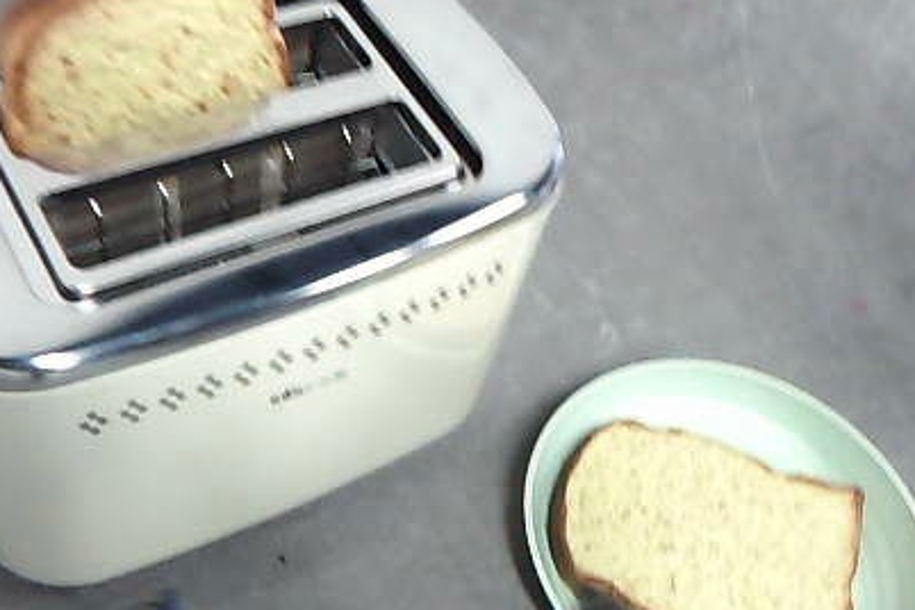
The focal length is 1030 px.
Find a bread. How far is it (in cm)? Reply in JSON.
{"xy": [729, 551], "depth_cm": 48.5}
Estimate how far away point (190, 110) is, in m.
0.381
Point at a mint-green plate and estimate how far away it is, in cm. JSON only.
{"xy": [745, 408], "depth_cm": 55.4}
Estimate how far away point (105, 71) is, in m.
0.357
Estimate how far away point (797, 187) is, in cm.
67.2
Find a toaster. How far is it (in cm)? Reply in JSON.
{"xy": [153, 351], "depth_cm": 32.5}
